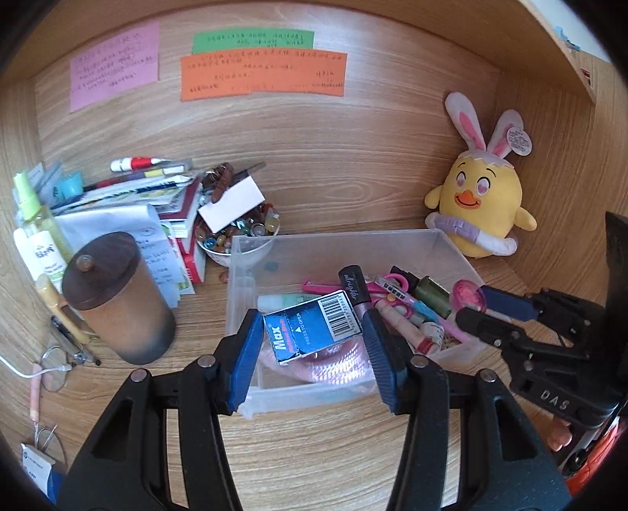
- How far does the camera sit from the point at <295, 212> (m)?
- Approximately 0.367 m.
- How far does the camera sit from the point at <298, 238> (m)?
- Approximately 0.250 m.
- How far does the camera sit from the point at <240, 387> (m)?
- Approximately 0.074 m.
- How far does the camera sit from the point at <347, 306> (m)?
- Approximately 0.125 m.
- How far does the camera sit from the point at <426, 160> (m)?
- Approximately 0.369 m.
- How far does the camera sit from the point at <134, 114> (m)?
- Approximately 0.202 m.
